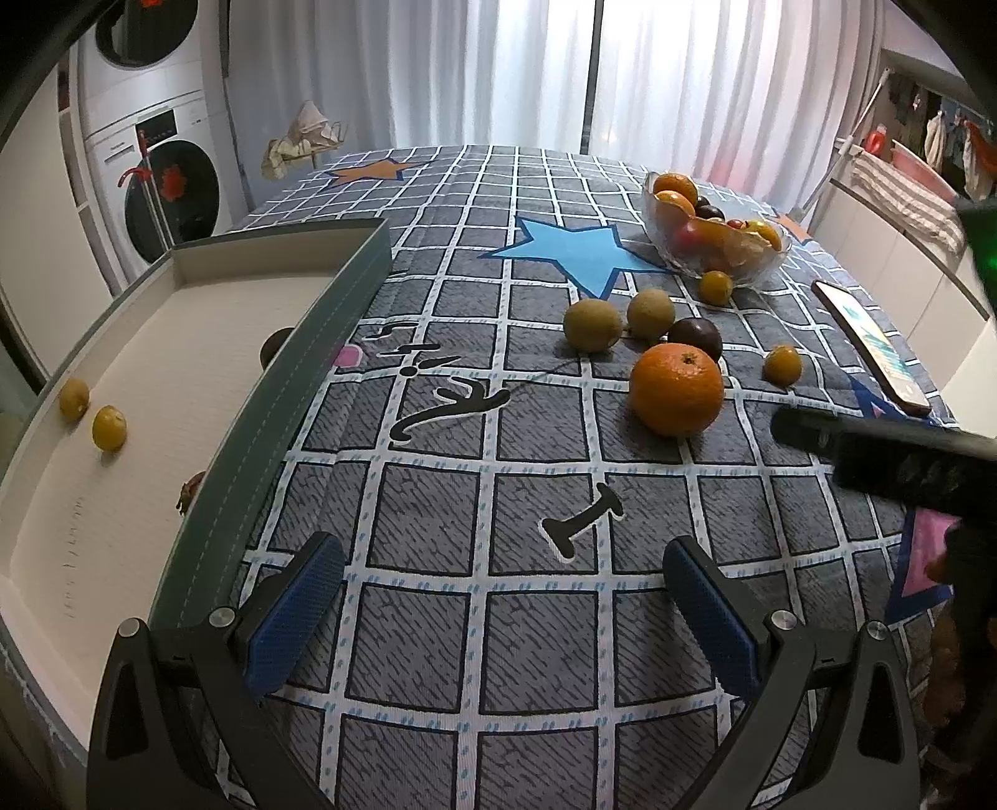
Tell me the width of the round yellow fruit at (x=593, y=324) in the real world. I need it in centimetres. ~3 centimeters
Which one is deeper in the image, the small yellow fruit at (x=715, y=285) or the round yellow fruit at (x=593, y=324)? the small yellow fruit
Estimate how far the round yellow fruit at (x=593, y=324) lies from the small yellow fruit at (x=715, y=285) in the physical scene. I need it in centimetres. ~12 centimeters
